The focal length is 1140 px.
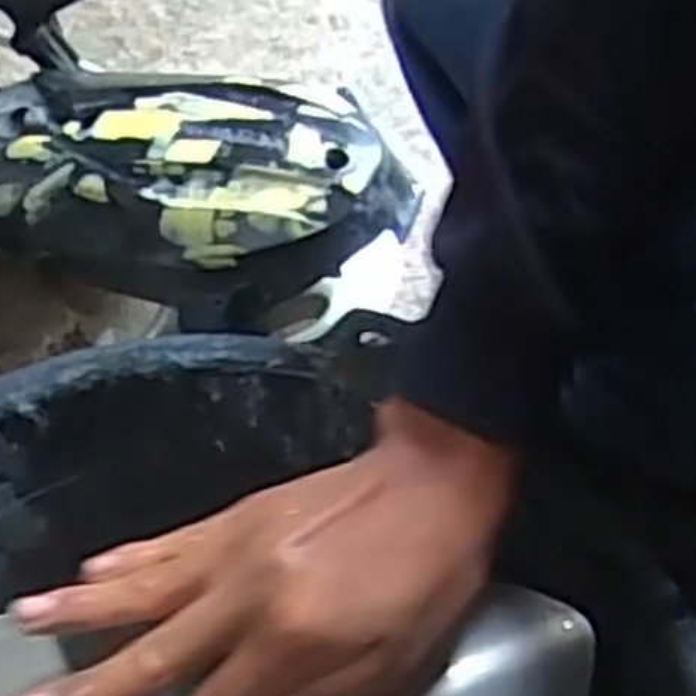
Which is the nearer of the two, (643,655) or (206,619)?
(206,619)

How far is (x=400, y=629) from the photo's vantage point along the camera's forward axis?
38.3cm

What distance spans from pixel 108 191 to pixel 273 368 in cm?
22.3

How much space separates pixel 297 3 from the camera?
1.012 metres

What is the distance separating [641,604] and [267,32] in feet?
2.150

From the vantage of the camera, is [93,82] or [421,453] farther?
[93,82]

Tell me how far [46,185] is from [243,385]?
0.255 m

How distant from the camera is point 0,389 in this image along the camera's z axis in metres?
0.565

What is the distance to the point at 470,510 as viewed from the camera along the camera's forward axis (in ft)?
1.313

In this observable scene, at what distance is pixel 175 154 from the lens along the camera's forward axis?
704 mm

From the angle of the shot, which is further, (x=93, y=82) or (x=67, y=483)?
(x=93, y=82)

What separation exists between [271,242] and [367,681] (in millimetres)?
333

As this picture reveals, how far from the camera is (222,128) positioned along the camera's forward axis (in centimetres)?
69.6

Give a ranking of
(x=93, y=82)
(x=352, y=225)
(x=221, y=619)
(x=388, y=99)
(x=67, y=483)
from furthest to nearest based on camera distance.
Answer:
(x=388, y=99) > (x=93, y=82) > (x=352, y=225) > (x=67, y=483) > (x=221, y=619)

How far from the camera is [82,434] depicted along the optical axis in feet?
1.927

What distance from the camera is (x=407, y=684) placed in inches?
15.81

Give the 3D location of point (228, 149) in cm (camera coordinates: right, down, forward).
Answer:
(-7.2, -12.0, 68.7)

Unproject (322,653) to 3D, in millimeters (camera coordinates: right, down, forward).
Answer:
(-8, 100, 380)

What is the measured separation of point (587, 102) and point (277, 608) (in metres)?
0.201

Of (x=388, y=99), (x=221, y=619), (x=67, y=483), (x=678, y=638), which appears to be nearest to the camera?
(x=221, y=619)

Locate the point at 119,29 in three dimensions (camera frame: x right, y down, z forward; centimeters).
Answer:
(-19.9, -27.8, 99.0)

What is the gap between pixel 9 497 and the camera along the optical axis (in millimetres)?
590

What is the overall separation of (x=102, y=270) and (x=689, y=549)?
0.432m
